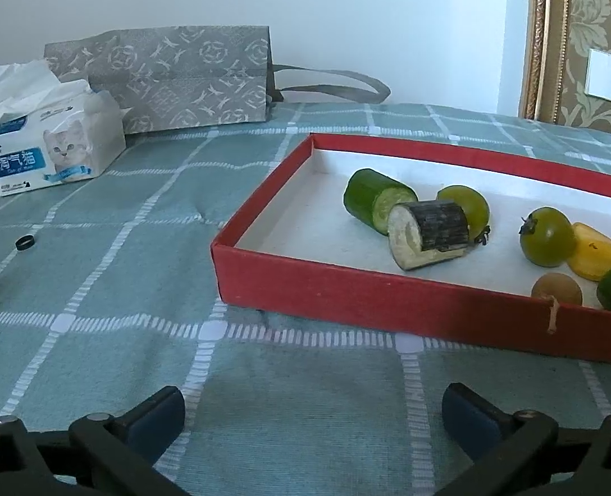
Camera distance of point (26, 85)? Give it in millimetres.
325 millimetres
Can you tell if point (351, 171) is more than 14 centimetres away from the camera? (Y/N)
Y
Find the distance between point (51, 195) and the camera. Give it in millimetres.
344 millimetres
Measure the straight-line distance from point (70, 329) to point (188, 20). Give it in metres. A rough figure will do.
0.67 metres
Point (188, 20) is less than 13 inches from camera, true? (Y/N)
N
